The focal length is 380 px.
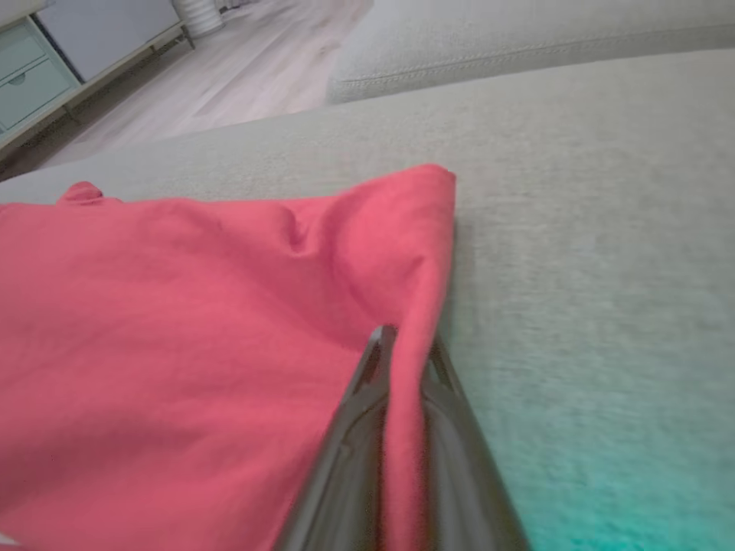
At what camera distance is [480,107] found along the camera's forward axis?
21.2cm

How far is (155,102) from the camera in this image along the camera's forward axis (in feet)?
6.464

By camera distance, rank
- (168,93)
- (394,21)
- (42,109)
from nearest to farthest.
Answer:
1. (394,21)
2. (42,109)
3. (168,93)

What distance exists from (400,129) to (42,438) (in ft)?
0.651

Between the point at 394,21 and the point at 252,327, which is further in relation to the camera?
the point at 394,21

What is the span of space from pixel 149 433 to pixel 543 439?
96mm

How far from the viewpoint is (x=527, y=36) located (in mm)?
381

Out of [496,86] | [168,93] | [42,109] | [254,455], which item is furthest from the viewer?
[168,93]

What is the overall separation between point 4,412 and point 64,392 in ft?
0.060

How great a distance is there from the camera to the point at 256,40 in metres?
2.302

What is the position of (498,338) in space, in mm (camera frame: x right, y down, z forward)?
(38, 18, 105)

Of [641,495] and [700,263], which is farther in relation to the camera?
[700,263]

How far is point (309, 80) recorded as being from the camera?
155.3cm

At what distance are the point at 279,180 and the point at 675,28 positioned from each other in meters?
0.392

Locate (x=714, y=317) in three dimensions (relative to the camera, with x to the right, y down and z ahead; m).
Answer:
(0.092, 0.011, 0.091)

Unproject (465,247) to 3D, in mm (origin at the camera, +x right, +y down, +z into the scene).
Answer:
(35, -10, 133)

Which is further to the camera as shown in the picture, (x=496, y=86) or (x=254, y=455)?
(x=496, y=86)

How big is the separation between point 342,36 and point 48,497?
214.1 cm

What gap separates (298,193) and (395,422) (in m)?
0.143

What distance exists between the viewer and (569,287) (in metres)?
0.109

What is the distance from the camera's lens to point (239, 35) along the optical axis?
2.547m

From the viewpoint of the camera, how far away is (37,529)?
93 millimetres

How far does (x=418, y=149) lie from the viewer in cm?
19.1
